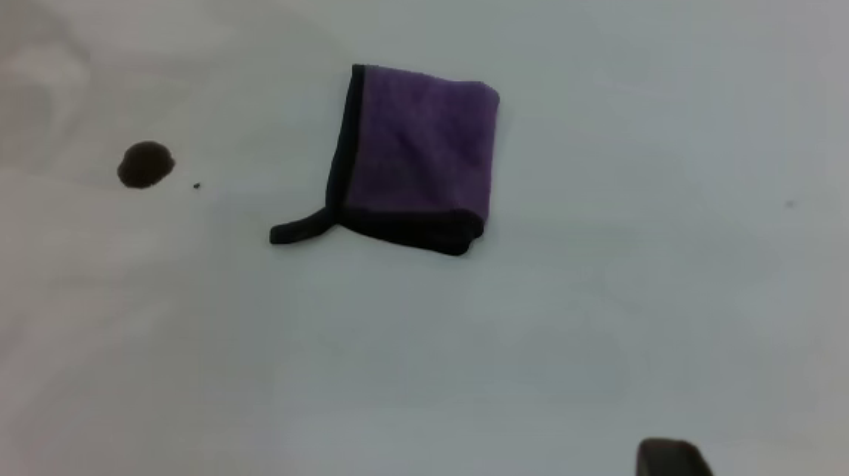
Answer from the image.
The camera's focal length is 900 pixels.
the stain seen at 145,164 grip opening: 3.5 cm
